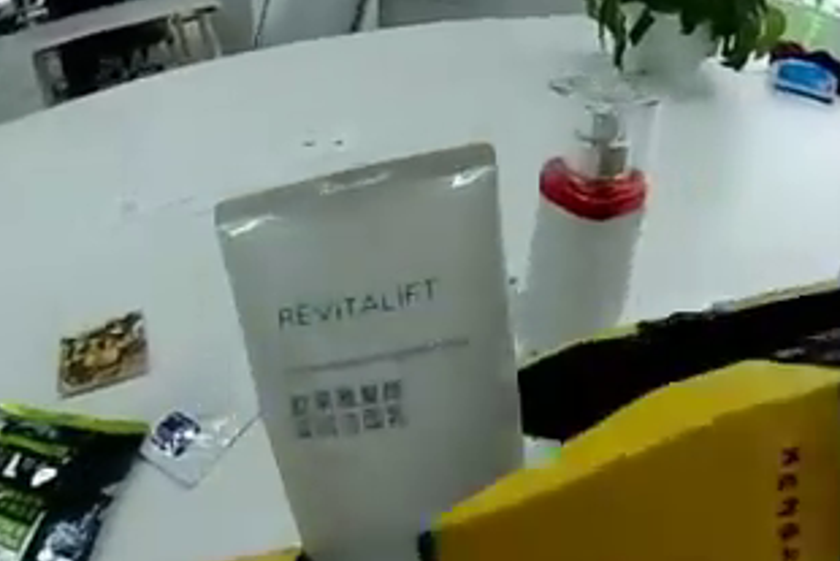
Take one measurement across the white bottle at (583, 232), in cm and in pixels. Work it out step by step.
Physical span ≈ 4.4 cm
Opposite edges: (534, 224), (636, 241)
Span in the image = √((636 − 534)² + (241 − 224)²) = 103 px
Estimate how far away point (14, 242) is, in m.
0.451
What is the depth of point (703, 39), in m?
0.786
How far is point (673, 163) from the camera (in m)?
0.564
